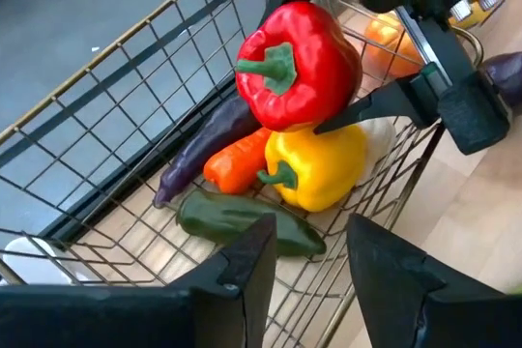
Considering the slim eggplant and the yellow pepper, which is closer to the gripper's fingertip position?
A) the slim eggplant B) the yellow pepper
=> B
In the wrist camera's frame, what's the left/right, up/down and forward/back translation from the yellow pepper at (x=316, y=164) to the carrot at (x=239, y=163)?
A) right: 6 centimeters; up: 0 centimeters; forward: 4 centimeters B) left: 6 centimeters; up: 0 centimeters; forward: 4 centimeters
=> B
